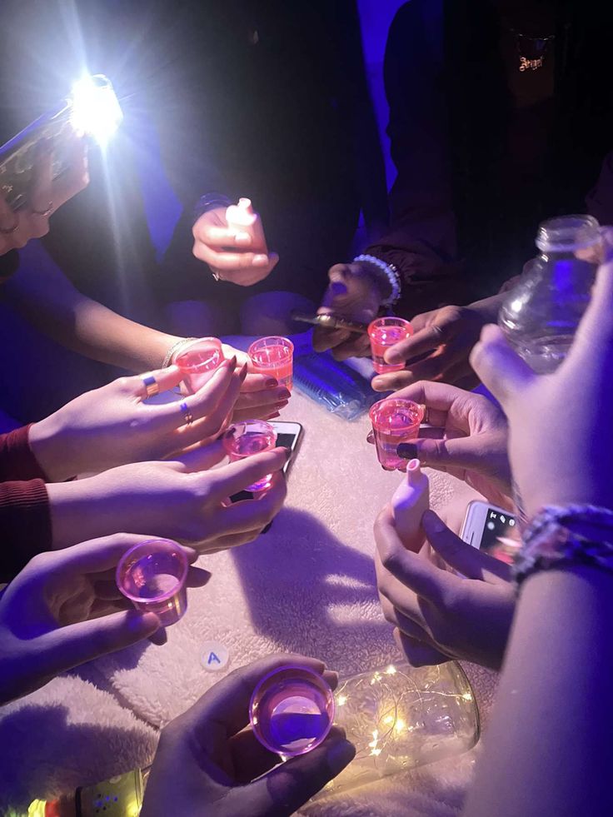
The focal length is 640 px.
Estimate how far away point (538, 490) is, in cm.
31.6
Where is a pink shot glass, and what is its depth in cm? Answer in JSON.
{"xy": [155, 579], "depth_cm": 44.6}
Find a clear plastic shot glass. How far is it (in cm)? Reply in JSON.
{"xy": [291, 710], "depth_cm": 39.5}
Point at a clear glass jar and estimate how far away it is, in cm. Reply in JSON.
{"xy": [404, 719], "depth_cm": 43.6}
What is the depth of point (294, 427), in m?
0.633
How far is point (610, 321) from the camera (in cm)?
33.8
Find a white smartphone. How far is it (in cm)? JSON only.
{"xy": [491, 530], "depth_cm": 47.8}
